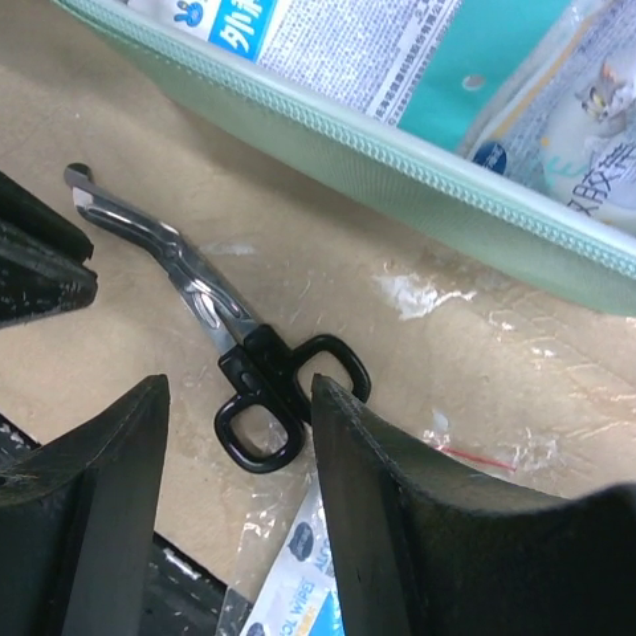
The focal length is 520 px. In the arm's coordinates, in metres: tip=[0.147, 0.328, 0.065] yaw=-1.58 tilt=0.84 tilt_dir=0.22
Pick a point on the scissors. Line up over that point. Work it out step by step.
Scissors: pixel (260, 365)
Going straight down, the gripper lands at: (272, 365)
Offset right in the image ≈ -0.005 m
Offset up in the image ≈ 0.000 m
Image right, in the arm's axes = (cos(yaw), sin(yaw)) = (cos(-1.58), sin(-1.58)) = (-0.009, -1.000)
Image up, in the arm's axes = (-sin(yaw), cos(yaw)) = (1.000, -0.009)
Move = offset right × image right + offset up × image up = -0.005 × (-0.009, -1.000) + 0.000 × (1.000, -0.009) = (0.000, 0.005) m
Target = tip + move = (0.147, 0.328) + (0.000, 0.005) = (0.147, 0.333) m
Distance to move = √(0.000² + 0.005²) = 0.005 m
Already lined up (within 0.02 m)? 0.005 < 0.02, so yes
